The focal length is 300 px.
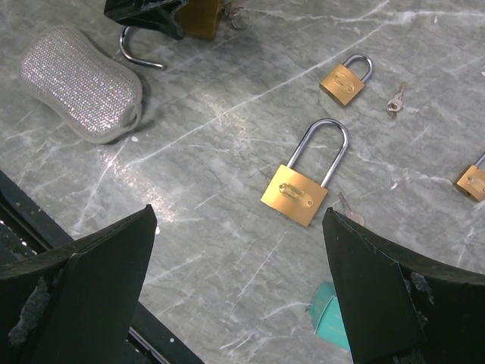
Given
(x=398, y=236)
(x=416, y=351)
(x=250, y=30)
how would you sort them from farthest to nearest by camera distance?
(x=250, y=30), (x=398, y=236), (x=416, y=351)

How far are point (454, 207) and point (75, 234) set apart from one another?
1.372 ft

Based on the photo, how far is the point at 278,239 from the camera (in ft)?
1.057

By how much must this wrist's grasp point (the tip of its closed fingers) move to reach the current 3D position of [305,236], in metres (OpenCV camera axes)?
(0.067, 0.041, 0.171)

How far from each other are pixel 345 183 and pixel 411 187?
0.227 ft

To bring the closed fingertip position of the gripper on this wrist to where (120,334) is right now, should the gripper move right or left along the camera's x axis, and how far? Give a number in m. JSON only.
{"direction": "left", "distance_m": 0.043}

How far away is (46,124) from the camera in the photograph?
13.76 inches

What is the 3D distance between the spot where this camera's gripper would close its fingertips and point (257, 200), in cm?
17.7

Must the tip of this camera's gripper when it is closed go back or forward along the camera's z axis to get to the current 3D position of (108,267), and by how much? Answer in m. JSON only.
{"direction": "back", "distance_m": 0.047}

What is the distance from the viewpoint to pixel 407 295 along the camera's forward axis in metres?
0.070

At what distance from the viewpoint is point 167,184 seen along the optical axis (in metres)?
0.335

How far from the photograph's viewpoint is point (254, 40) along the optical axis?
1.100ft

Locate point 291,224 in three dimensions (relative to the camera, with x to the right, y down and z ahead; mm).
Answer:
(47, 48, 322)

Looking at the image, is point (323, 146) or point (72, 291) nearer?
point (72, 291)

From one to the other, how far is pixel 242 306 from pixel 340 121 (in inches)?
8.94

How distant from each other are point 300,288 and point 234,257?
0.255 feet

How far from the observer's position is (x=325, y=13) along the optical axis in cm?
33.1

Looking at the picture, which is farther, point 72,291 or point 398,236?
point 398,236

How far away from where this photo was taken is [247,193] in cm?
32.7

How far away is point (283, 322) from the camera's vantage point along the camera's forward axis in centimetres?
31.7

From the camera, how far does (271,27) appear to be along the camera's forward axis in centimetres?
33.5

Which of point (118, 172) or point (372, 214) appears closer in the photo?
point (372, 214)

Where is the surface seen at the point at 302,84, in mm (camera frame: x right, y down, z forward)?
(60, -106, 329)

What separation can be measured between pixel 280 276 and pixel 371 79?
0.772 ft

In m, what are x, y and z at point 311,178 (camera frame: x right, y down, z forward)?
(0.068, -0.003, 0.323)

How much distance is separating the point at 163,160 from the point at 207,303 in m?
0.166

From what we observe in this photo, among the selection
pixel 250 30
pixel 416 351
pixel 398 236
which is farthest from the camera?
pixel 250 30
